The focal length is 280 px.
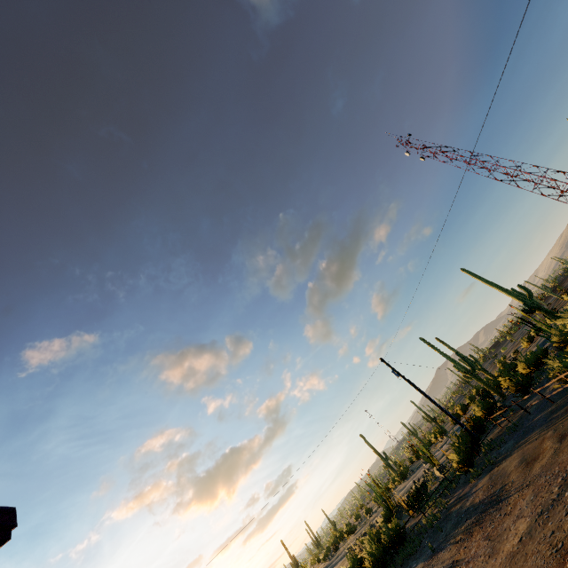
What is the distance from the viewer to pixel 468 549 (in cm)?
1012

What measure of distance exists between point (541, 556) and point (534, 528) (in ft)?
4.50

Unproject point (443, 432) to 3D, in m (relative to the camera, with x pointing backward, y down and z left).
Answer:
(-55.97, 29.30, -31.39)

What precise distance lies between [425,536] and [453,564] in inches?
282

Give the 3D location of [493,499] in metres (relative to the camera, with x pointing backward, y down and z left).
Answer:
(-11.73, 8.89, -8.67)

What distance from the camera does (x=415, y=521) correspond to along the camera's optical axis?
20.5 m

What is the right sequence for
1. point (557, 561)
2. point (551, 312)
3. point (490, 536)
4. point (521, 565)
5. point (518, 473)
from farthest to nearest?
1. point (551, 312)
2. point (518, 473)
3. point (490, 536)
4. point (521, 565)
5. point (557, 561)

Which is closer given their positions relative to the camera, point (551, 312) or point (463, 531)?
point (463, 531)

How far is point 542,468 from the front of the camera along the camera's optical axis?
10.1 m

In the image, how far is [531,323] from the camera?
23.5m

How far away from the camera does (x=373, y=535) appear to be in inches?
885

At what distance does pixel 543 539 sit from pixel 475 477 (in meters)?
11.0

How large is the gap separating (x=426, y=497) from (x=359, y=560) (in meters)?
6.80

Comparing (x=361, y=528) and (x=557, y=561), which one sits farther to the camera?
(x=361, y=528)

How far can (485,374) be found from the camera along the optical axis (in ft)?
120

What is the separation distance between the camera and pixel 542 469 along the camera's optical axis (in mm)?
10000

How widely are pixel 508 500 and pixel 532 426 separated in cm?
627

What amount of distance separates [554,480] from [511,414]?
1156cm

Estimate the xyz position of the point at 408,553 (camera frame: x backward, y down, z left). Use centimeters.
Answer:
(-1546, 1466, -679)

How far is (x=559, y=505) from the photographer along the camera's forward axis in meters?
7.27

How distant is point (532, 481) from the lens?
980 cm

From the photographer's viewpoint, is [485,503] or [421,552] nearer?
[485,503]

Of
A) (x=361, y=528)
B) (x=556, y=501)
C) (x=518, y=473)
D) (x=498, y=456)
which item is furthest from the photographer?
(x=361, y=528)
